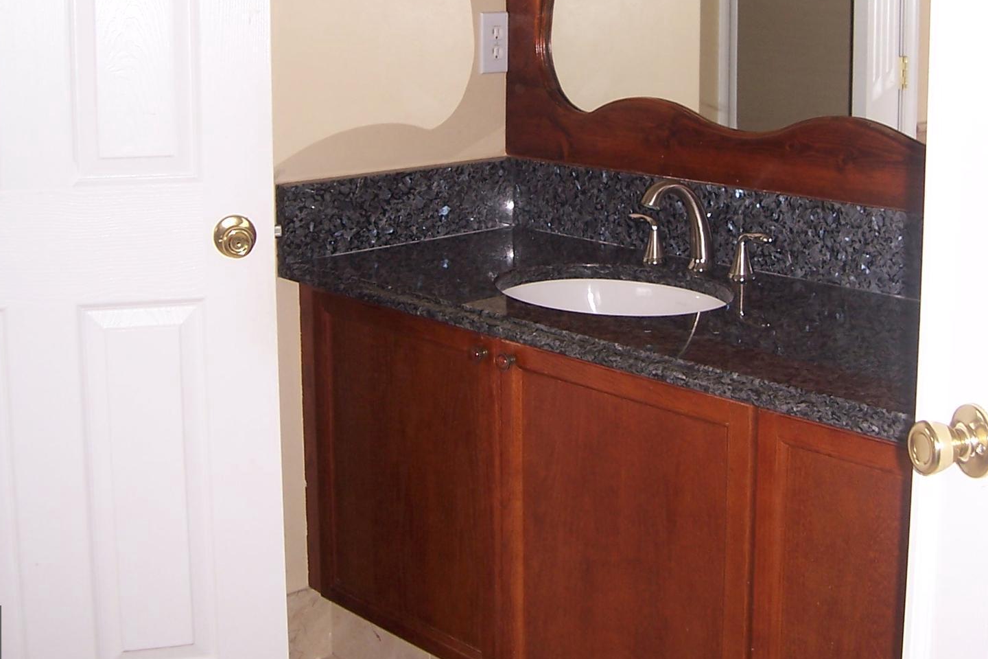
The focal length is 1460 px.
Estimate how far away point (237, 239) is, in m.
2.152
